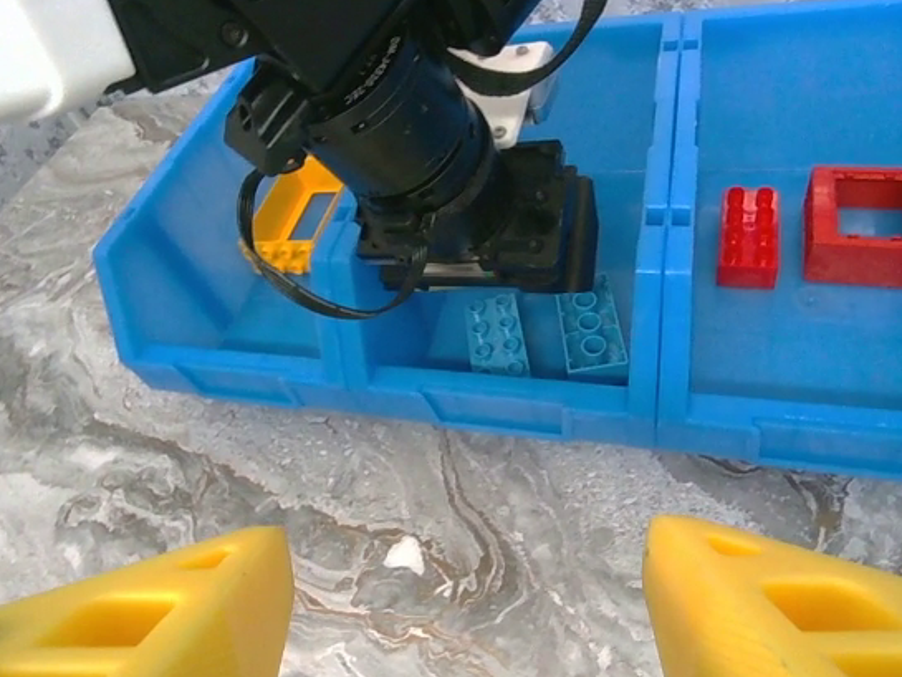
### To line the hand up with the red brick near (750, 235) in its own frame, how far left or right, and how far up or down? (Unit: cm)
It's 16.8 cm to the right and 4.9 cm down in the gripper's frame.

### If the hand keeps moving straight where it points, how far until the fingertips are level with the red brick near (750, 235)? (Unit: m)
About 0.283 m.

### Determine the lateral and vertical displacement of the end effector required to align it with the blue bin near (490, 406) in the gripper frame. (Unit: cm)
To center the blue bin near (490, 406) on the tool axis, the gripper moves 1.5 cm to the right and 10.5 cm down.

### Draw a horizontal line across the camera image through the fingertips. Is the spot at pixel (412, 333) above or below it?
In the camera image, the spot at pixel (412, 333) is above the fingertips.

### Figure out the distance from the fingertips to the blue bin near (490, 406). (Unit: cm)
The gap is 22.0 cm.

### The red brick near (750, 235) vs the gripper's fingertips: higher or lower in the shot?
The red brick near (750, 235) is higher in the shot.

